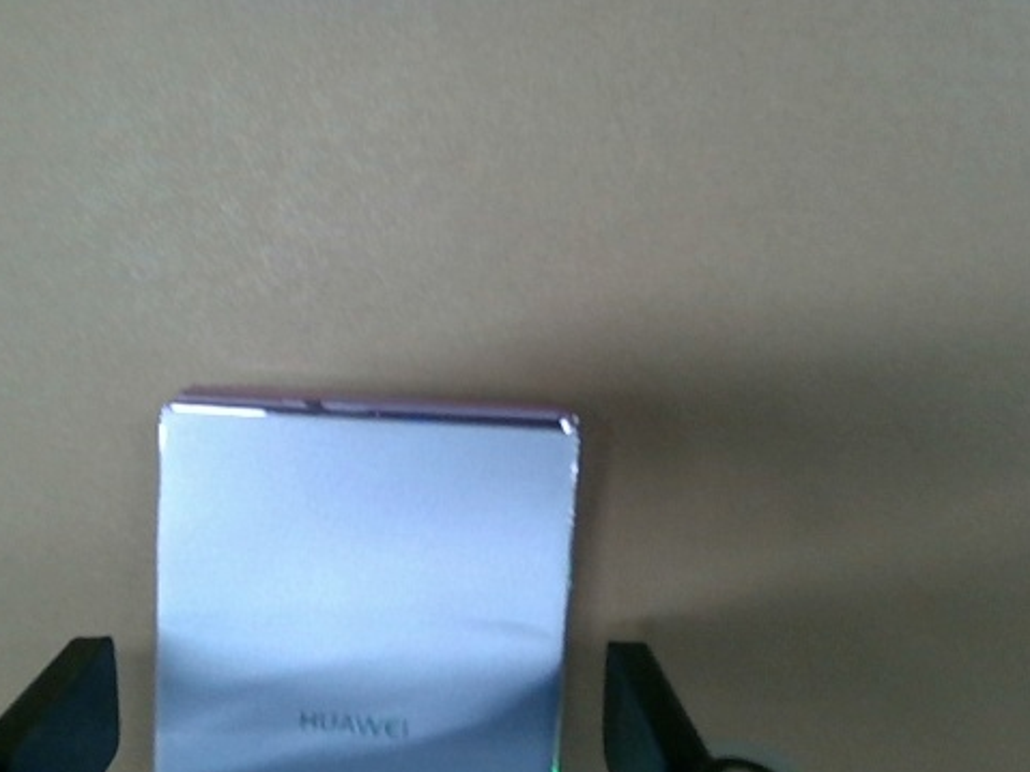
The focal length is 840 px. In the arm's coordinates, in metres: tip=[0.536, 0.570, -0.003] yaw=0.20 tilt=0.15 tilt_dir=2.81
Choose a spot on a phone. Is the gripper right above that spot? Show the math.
Phone: at (364, 555)
Spot straight below the gripper: (369, 663)
Error right in the picture ≈ 0.003 m
Error up in the picture ≈ 0.026 m
Picture right, in the arm's axes = (cos(yaw), sin(yaw)) = (cos(0.20), sin(0.20)) = (0.980, 0.199)
Picture up, in the arm's axes = (-sin(yaw), cos(yaw)) = (-0.199, 0.980)
Move = error right * picture right + error up * picture up = 0.003 * (0.980, 0.199) + 0.026 * (-0.199, 0.980) = (-0.002, 0.026) m
Goal = tip + move = (0.536, 0.570) + (-0.002, 0.026) = (0.534, 0.596) m
Distance to move = sqrt((-0.002)^2 + 0.026^2) = 0.026 m
Lined up (within 0.02 m)? 0.026 >= 0.02, so no
